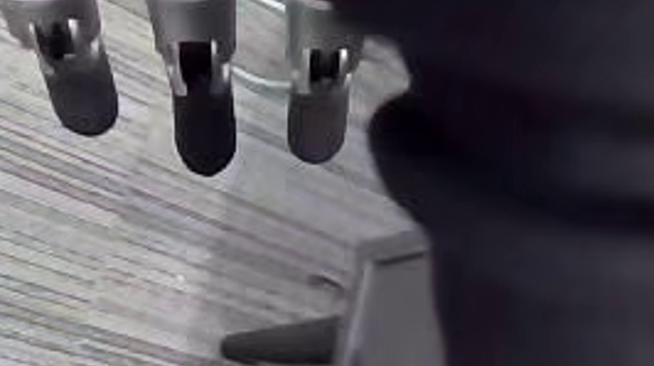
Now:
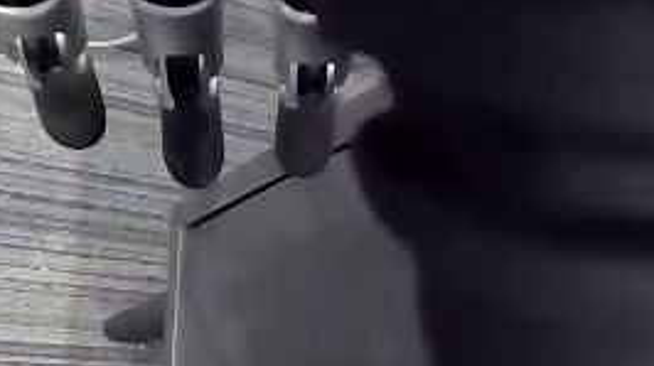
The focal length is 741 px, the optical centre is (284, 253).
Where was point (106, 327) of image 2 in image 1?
[223, 344]
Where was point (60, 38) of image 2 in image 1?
on the gripper
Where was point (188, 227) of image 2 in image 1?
[371, 262]
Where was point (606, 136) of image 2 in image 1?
on the gripper
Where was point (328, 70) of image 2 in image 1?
on the gripper
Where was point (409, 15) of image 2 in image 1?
on the gripper
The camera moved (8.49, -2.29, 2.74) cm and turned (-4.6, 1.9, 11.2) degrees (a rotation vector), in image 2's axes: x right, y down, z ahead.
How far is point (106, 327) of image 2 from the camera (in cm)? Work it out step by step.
Same point in image 1: (223, 344)
Lens distortion: small
Without the rotation = (223, 344) rotated by (4.6, -1.9, -11.2) degrees = (212, 297)
Shift in x = 212 − 106 = 106 px
Pixels from centre = 212 − 284 = -72 px
Depth = (focal length × move right − pixels from centre × move ahead) / shift = (741 × 8.49 − (-72) × 2.74) / 106 = (6291.09 − (-197.28)) / 106 = 6488.37 / 106 = 61.2 cm
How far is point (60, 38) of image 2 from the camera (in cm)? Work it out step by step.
Same point in image 1: it moves with the camera, so can't triangulate
Depth by eye ≈ 14.7 cm
